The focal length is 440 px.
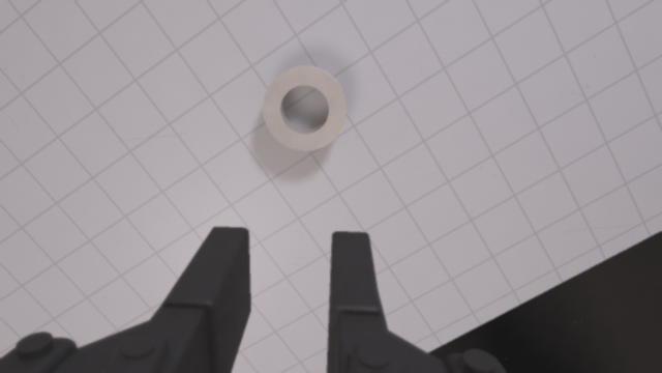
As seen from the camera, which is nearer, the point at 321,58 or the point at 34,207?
the point at 321,58

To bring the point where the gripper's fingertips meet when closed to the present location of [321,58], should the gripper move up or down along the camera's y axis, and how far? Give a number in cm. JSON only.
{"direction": "up", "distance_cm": 10.9}

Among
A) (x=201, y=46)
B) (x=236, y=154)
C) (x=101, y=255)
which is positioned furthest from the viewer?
(x=101, y=255)

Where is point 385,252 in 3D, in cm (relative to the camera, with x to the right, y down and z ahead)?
(4.2, 5.1, 34.0)

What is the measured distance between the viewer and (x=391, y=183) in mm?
323

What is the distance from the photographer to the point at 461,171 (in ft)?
1.050

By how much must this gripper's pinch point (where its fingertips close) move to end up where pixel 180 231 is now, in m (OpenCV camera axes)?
(-0.105, 0.012, 0.223)

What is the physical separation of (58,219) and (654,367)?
1.876m

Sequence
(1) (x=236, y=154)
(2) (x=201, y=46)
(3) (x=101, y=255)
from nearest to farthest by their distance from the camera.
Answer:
(2) (x=201, y=46) < (1) (x=236, y=154) < (3) (x=101, y=255)

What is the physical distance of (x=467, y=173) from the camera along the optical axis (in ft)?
1.051

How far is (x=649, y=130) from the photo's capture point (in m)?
0.310

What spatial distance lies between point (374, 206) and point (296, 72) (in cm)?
11.5

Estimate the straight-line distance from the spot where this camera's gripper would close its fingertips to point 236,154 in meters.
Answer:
0.218

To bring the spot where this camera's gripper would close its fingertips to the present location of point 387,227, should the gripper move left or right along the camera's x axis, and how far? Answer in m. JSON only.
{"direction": "right", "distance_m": 0.053}

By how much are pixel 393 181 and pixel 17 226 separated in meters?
0.288

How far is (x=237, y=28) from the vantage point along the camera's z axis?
0.954ft

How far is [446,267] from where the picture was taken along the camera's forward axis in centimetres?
34.4

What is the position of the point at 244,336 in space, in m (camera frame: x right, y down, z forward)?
(-0.072, 0.124, 0.363)

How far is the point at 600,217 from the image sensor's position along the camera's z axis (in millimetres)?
330

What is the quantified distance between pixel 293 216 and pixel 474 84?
16.0 cm

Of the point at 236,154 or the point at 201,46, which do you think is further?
the point at 236,154

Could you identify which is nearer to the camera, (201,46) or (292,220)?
(201,46)

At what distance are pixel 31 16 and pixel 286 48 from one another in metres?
0.169

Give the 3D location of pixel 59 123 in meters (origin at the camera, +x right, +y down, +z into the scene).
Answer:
(-0.193, -0.044, 0.310)

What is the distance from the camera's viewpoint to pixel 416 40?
0.293 meters

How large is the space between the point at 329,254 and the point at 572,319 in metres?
1.432

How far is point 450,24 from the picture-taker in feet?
0.950
